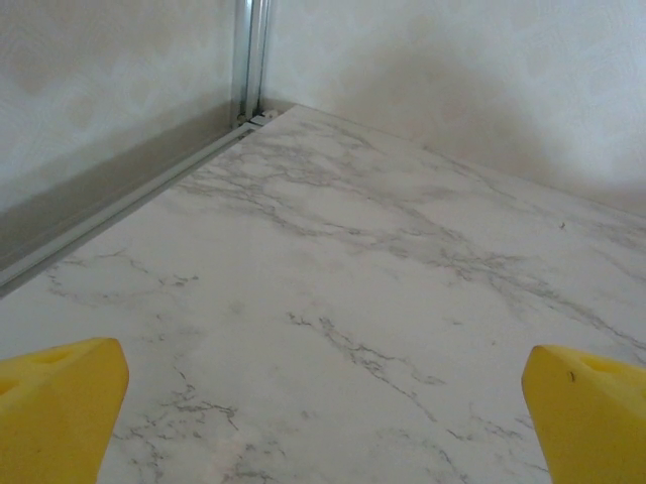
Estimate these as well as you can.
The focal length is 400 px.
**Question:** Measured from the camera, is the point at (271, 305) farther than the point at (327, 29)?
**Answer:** no

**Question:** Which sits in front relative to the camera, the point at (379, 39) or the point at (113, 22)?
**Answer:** the point at (113, 22)

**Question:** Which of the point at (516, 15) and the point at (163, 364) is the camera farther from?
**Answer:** the point at (516, 15)

